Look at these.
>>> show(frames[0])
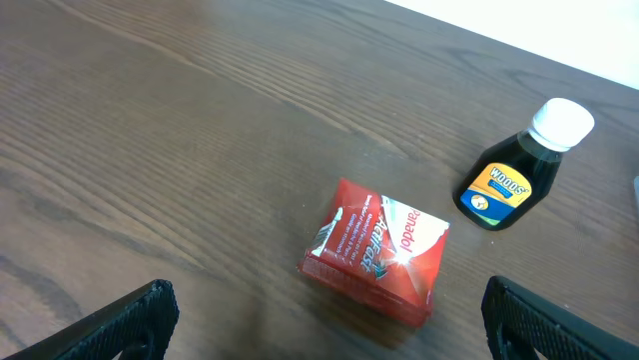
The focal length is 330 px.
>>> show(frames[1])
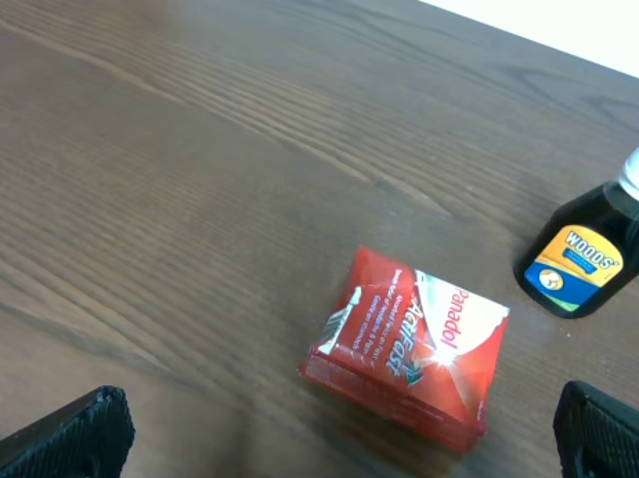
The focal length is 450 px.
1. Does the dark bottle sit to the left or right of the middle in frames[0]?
right
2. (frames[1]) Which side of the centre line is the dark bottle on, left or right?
right
